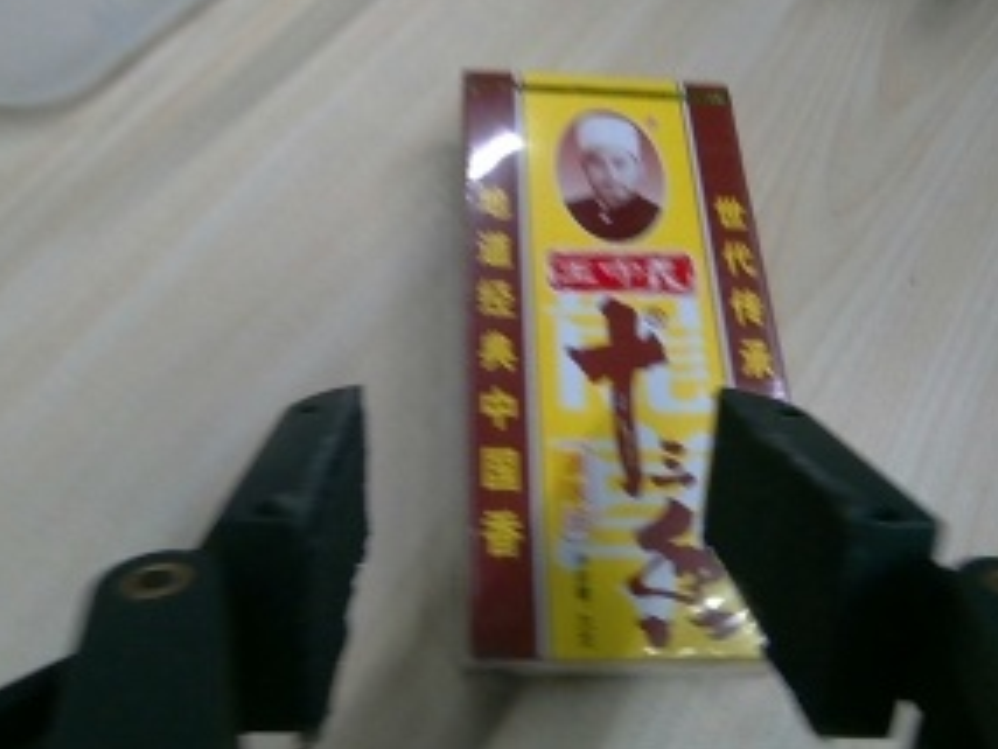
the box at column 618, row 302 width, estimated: 2 inches
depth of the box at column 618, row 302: 6 inches
